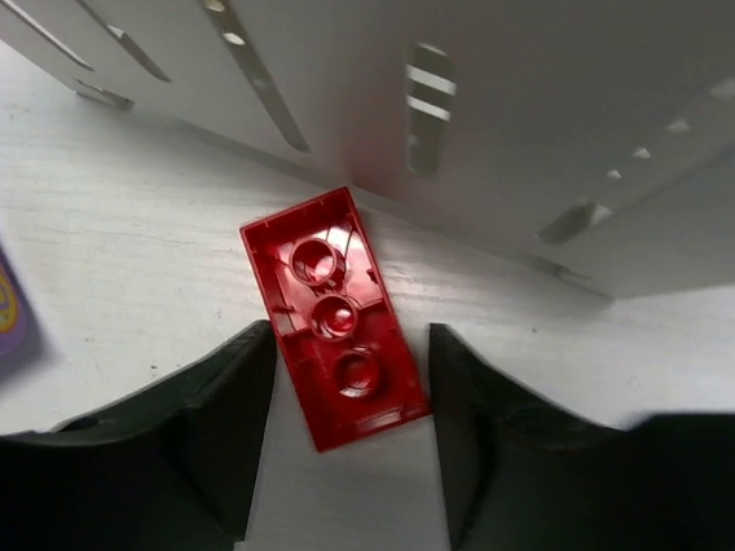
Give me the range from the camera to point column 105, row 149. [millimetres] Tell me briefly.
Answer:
Point column 105, row 149 appears at a camera distance of 169 millimetres.
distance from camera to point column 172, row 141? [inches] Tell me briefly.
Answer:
Point column 172, row 141 lies at roughly 6.6 inches from the camera.
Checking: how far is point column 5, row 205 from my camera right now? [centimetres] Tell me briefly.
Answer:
The range from the camera to point column 5, row 205 is 17.0 centimetres.
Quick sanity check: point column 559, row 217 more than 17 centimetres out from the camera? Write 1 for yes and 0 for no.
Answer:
0
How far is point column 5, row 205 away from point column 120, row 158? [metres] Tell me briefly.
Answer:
As the crow flies, point column 5, row 205 to point column 120, row 158 is 0.043 metres.
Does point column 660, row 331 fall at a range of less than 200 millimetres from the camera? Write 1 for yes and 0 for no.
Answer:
1
